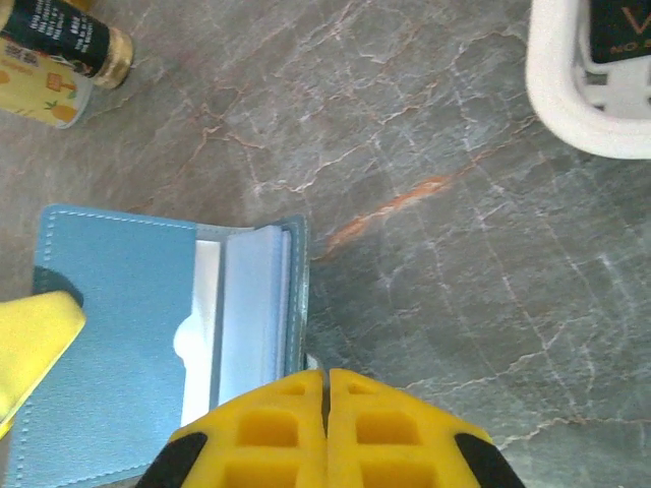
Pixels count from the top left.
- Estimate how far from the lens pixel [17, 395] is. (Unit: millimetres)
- 114 millimetres
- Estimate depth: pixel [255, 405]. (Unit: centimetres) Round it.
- 7 centimetres
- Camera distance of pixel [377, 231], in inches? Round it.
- 6 inches
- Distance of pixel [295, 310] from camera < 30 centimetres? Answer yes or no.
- yes
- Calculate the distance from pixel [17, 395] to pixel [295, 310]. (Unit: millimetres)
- 83 millimetres
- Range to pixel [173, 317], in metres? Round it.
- 0.16 metres
